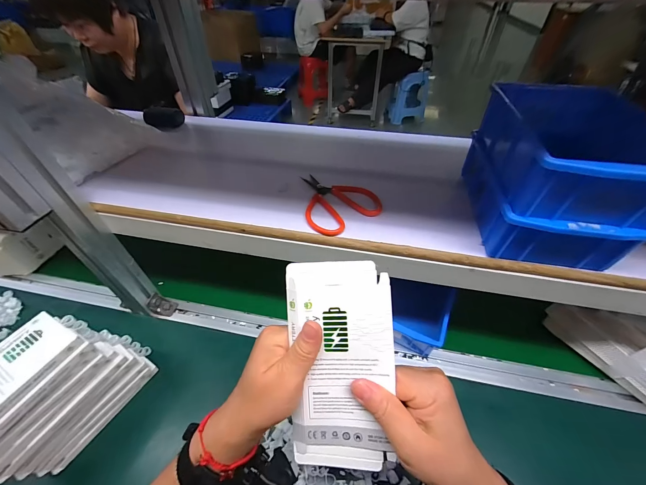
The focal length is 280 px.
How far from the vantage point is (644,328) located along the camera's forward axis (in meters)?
0.39

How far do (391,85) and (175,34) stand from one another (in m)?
2.48

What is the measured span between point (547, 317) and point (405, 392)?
419mm

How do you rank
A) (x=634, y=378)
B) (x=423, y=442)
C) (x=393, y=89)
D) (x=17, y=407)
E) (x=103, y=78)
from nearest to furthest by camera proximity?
(x=423, y=442), (x=17, y=407), (x=634, y=378), (x=103, y=78), (x=393, y=89)

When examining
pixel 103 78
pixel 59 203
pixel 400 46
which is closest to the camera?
pixel 59 203

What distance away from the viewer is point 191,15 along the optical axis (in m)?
0.50

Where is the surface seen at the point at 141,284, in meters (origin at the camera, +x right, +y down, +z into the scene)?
(-0.312, 0.073, 0.473)

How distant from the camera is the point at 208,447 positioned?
0.22 m

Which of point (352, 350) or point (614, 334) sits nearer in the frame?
point (352, 350)

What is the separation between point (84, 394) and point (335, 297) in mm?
361

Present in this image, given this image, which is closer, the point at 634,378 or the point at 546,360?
the point at 634,378

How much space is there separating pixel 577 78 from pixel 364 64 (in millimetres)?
1951

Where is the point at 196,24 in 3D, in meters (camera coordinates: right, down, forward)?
(-0.236, -0.407, 0.513)

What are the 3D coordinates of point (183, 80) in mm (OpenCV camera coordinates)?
(-272, -315, 535)

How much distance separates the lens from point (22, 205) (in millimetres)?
300

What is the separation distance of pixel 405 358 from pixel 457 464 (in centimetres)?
27.3

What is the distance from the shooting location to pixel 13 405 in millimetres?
281

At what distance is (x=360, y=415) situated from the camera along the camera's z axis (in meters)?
0.23

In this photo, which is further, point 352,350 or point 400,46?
point 400,46

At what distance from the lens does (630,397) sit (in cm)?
41.0

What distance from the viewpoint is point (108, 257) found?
411 mm

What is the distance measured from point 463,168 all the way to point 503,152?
0.12 m

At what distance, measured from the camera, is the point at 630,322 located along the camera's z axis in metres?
0.39
